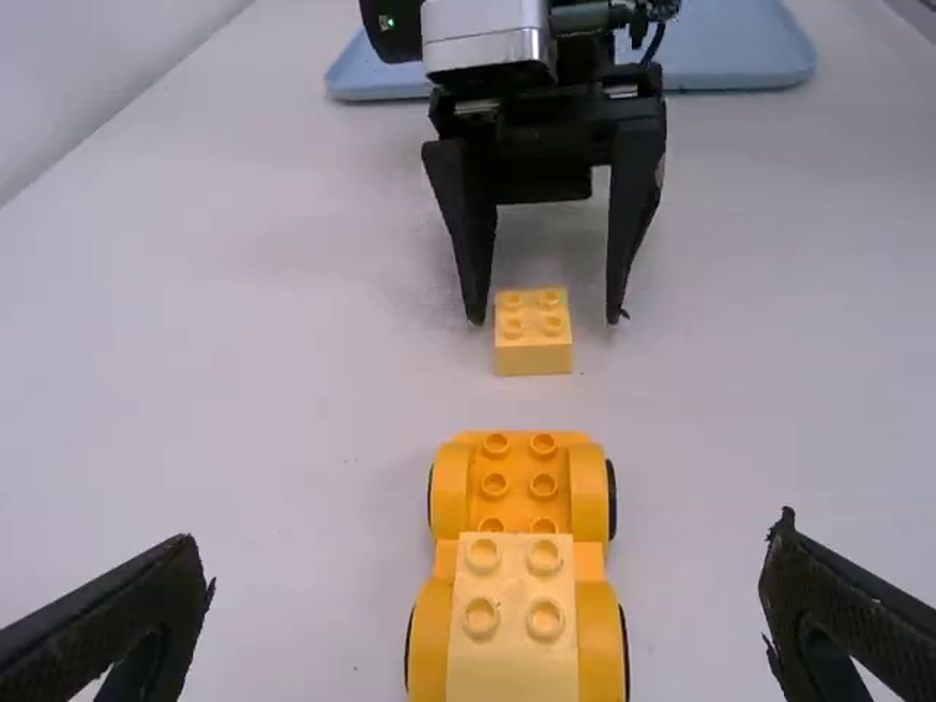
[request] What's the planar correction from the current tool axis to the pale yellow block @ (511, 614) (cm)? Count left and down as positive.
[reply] [-0.7, 5.1]
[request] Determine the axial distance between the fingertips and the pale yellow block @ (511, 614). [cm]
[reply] 3.2
